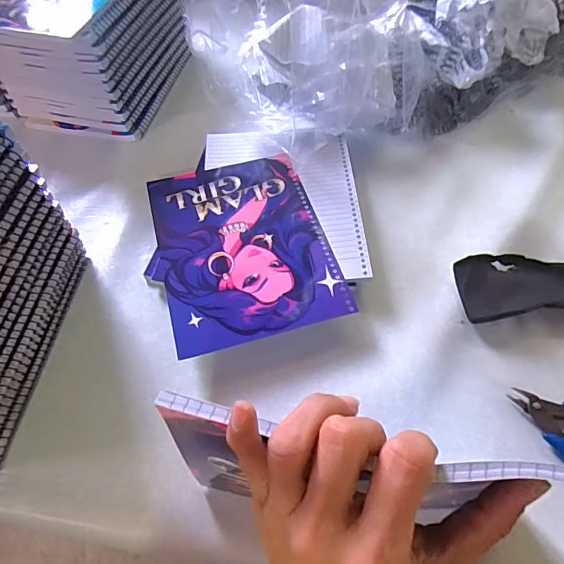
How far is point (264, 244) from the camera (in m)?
0.39
